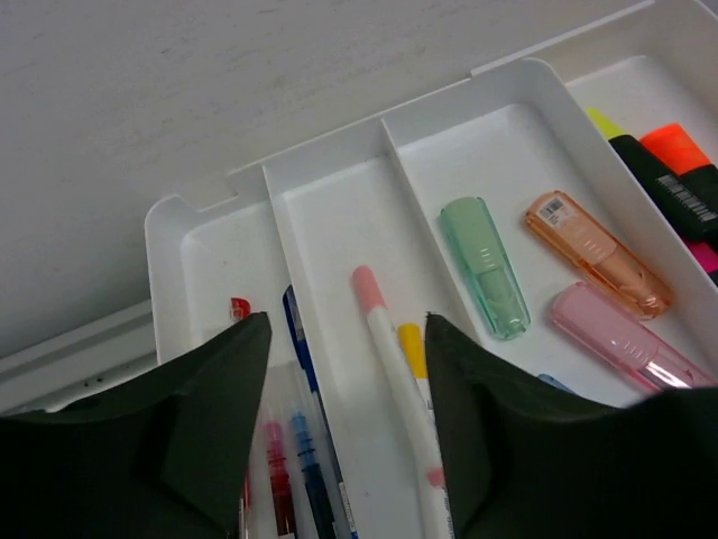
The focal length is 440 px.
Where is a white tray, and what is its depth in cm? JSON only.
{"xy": [355, 197], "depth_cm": 28.7}
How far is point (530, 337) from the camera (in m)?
0.23
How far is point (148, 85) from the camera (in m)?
0.21
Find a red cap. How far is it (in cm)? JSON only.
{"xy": [669, 143], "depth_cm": 24.5}
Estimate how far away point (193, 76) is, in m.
0.21
